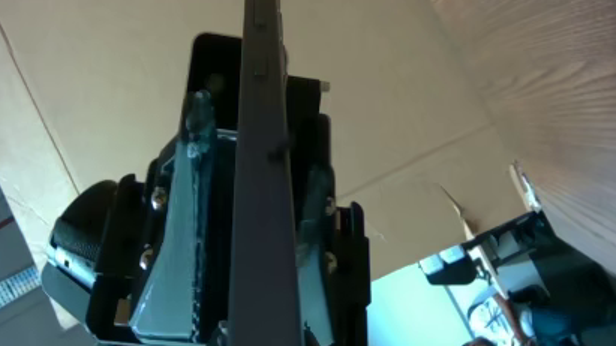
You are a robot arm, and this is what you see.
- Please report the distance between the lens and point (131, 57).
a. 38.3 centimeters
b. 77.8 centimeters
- b
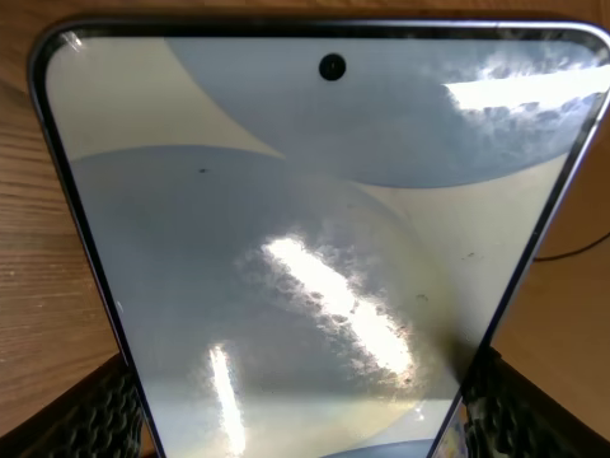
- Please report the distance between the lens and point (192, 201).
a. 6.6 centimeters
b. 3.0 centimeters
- a
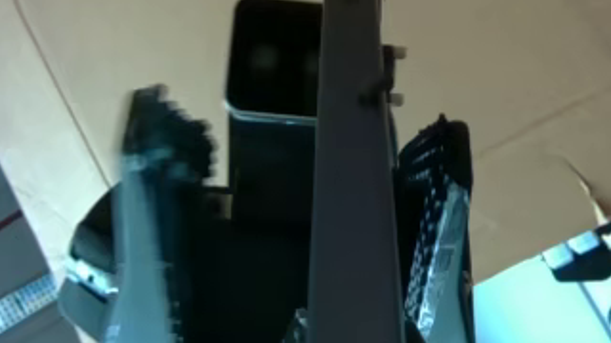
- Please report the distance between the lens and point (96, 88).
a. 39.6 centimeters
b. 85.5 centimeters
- b
